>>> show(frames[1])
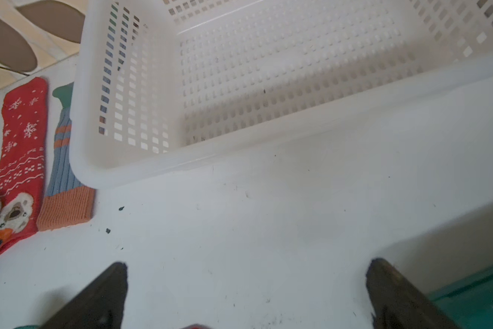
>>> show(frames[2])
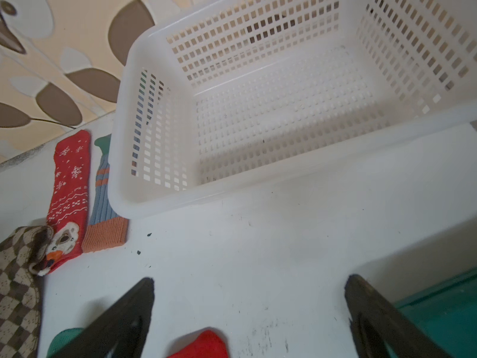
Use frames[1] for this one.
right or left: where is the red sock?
left
